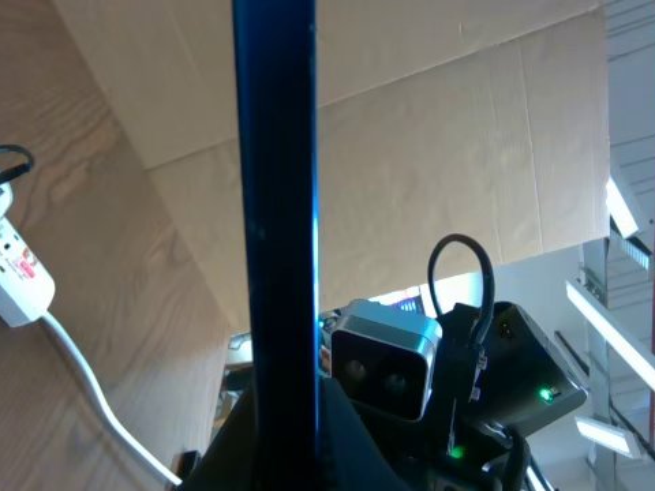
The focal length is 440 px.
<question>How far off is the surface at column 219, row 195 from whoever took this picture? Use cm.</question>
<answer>82 cm.</answer>
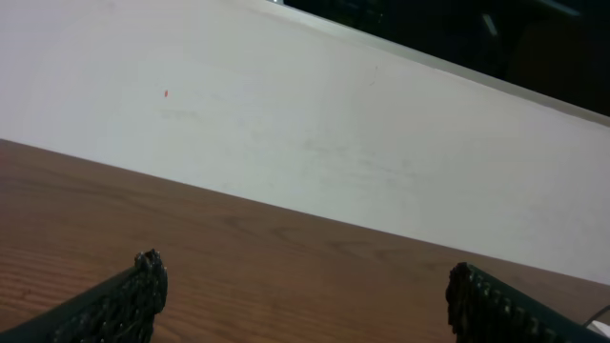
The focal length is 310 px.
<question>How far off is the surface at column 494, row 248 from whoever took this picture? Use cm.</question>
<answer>73 cm.</answer>
